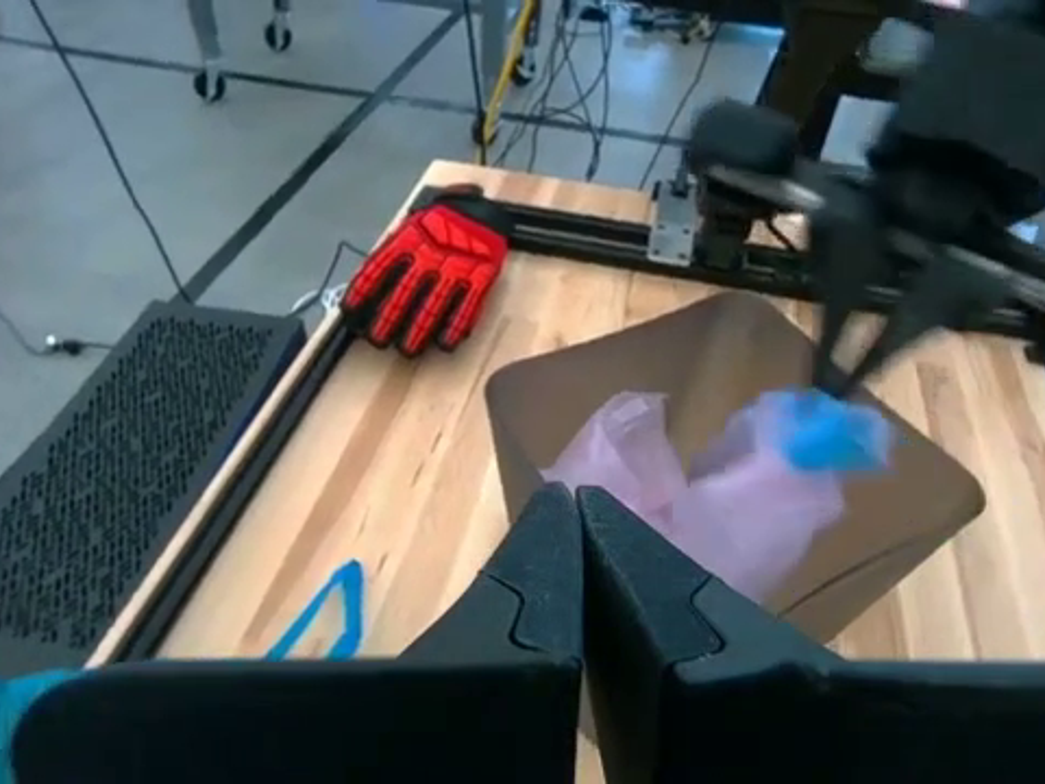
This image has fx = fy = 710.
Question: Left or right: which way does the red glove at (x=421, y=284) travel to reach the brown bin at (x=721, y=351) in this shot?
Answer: Right

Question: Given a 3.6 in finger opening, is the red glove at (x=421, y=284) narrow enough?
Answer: No

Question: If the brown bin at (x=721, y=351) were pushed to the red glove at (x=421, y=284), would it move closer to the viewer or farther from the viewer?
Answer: Farther

